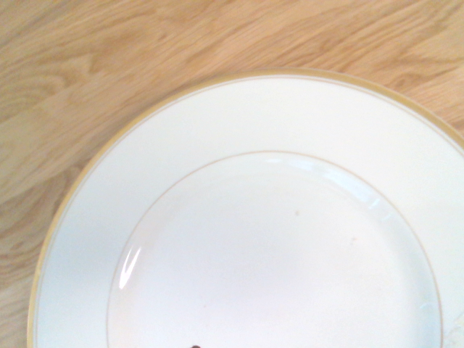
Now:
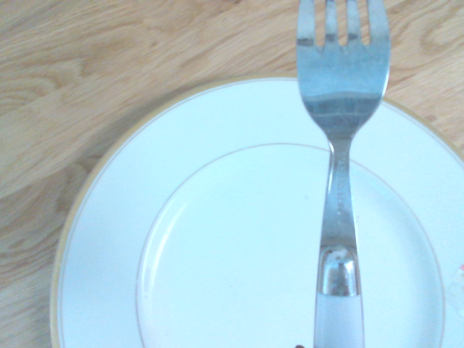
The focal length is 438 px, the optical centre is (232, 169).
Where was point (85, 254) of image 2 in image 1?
[63, 265]
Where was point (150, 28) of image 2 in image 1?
[160, 20]
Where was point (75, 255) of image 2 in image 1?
[53, 265]
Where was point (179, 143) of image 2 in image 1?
[166, 151]
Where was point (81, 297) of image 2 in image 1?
[55, 309]
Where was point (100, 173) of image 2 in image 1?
[84, 180]
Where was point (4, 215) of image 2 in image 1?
[9, 214]
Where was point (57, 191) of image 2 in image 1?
[57, 193]
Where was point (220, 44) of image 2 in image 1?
[232, 35]
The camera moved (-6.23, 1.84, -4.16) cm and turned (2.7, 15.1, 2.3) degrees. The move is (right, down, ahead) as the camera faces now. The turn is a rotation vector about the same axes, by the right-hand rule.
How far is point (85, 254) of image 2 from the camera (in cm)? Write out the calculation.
Match in image 1: (63, 265)
Lens distortion: small
Corrected for the turn = (63, 265) rotated by (-2.7, -15.1, -2.3) degrees = (-87, 314)
Shift in x = -87 − 85 = -172 px
Pixels from centre = -87 − 232 = -319 px
Depth = (focal length × move right − pixels from centre × move ahead) ÷ shift = (438 × (-6.23) − (-319) × (-4.16)) ÷ (-172) = (-2728.74 − 1327.04) ÷ (-172) = -4055.78 ÷ (-172) = 23.6 cm
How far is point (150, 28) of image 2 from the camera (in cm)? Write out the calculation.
Match in image 1: (160, 20)
Lens distortion: small
Corrected for the turn = (160, 20) rotated by (-2.7, -15.1, -2.3) degrees = (29, 37)
Shift in x = 29 − 150 = -121 px
Pixels from centre = 29 − 232 = -203 px
Depth = (focal length × move right − pixels from centre × move ahead) ÷ shift = (438 × (-6.23) − (-203) × (-4.16)) ÷ (-121) = (-2728.74 − 844.48) ÷ (-121) = -3573.22 ÷ (-121) = 29.5 cm
